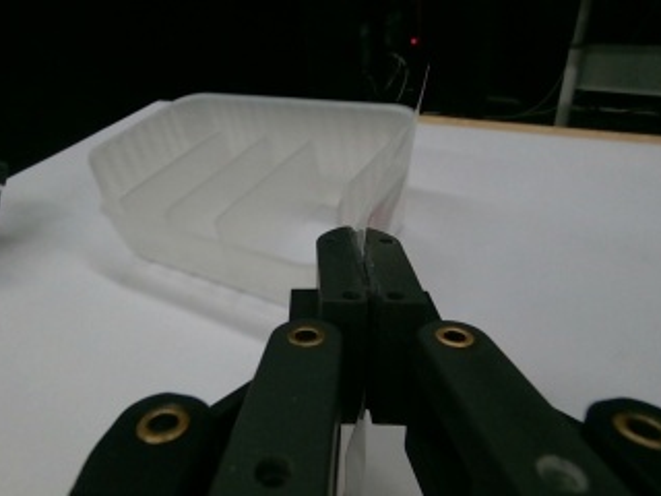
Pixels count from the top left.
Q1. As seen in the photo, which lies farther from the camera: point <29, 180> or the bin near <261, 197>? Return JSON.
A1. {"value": "point <29, 180>"}

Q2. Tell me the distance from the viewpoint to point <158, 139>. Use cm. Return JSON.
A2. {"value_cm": 39.9}

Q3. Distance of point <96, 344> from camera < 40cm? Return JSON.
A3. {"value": true}

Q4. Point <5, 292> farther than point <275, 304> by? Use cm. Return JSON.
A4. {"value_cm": 5.4}

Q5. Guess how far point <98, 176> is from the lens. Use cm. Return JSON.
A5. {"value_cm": 35.3}

